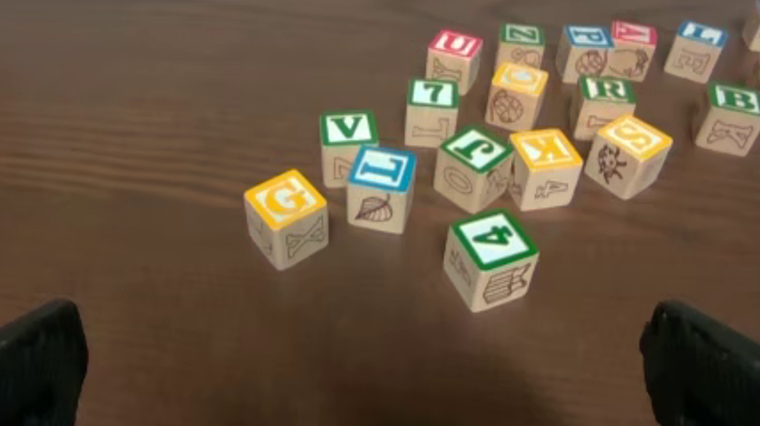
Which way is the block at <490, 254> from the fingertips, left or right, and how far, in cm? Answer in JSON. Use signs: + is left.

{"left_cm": -5.7}

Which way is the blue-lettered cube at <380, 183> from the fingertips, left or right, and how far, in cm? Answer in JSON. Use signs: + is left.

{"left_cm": -1.1}

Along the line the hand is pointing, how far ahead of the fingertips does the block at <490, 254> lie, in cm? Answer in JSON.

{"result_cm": 13.0}

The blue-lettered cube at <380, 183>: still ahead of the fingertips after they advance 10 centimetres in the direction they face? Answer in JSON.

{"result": true}

